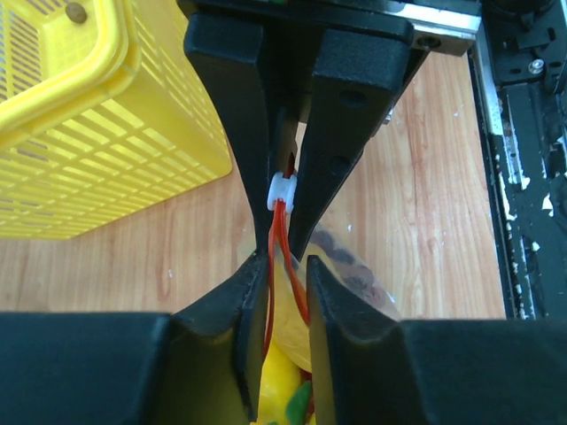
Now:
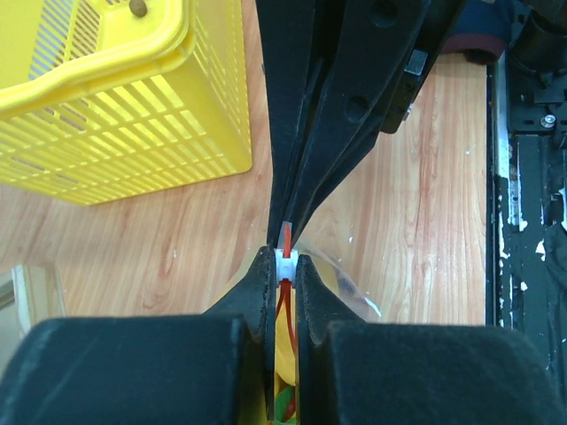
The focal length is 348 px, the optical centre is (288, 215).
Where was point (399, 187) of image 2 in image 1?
[390, 163]
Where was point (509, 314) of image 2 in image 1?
[525, 278]
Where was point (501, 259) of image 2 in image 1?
[509, 222]
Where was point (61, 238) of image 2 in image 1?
[49, 277]
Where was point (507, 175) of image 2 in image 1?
[501, 132]
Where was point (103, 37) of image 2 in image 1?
[45, 53]
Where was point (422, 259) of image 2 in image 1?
[427, 236]
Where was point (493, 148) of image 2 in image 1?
[482, 104]
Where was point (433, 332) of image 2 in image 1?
on the gripper
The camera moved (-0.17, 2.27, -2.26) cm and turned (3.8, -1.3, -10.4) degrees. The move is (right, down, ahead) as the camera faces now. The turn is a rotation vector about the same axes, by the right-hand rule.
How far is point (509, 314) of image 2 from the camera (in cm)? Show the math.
Match in image 1: (525, 278)
Lens distortion: small
Corrected for the turn = (525, 278) rotated by (-3.8, 1.3, 10.4) degrees = (523, 347)
Shift in y = 347 - 314 = 33 px
Pixels from centre = 347 - 215 = 132 px
Depth = (focal length * move down - pixels from centre * move ahead) / shift = (348 * 2.27 - 132 * (-2.26)) / 33 = (789.96 - (-298.32)) / 33 = 1088.28 / 33 = 33.0 cm
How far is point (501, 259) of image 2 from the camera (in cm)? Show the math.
Match in image 1: (509, 222)
Lens distortion: small
Corrected for the turn = (509, 222) rotated by (-3.8, 1.3, 10.4) degrees = (515, 287)
Shift in y = 287 - 259 = 28 px
Pixels from centre = 287 - 215 = 72 px
Depth = (focal length * move down - pixels from centre * move ahead) / shift = (348 * 2.27 - 72 * (-2.26)) / 28 = (789.96 - (-162.72)) / 28 = 952.68 / 28 = 34.0 cm
